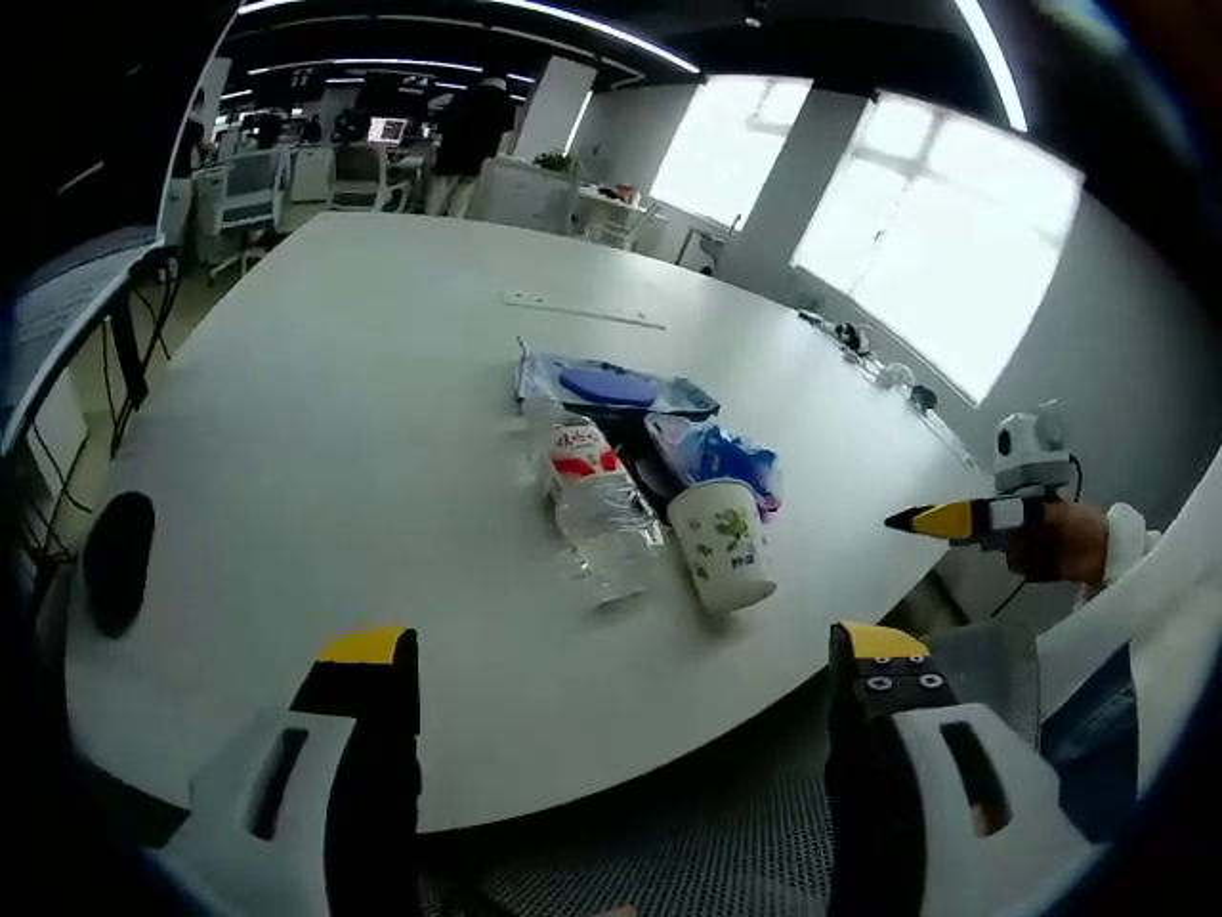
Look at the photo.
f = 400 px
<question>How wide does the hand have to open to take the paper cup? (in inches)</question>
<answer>2.3 inches</answer>
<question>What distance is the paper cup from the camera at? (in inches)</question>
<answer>10.8 inches</answer>
